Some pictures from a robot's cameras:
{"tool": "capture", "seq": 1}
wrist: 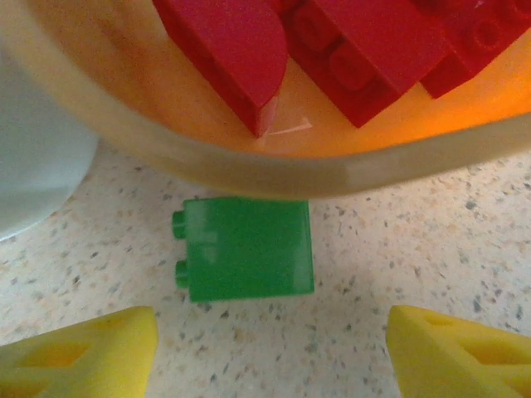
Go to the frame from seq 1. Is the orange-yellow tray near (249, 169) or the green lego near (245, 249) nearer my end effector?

the green lego

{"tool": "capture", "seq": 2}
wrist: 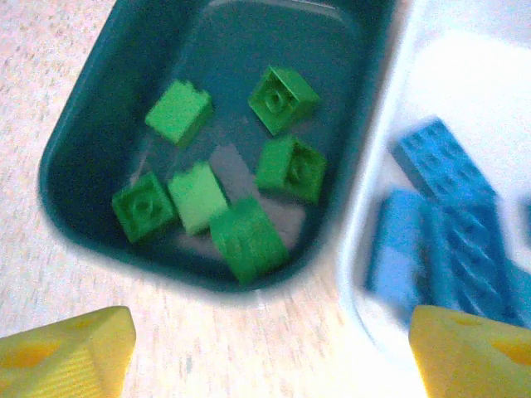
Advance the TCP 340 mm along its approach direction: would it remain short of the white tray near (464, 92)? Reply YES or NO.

NO

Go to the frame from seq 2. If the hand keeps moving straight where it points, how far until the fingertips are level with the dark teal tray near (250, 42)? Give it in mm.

roughly 222 mm

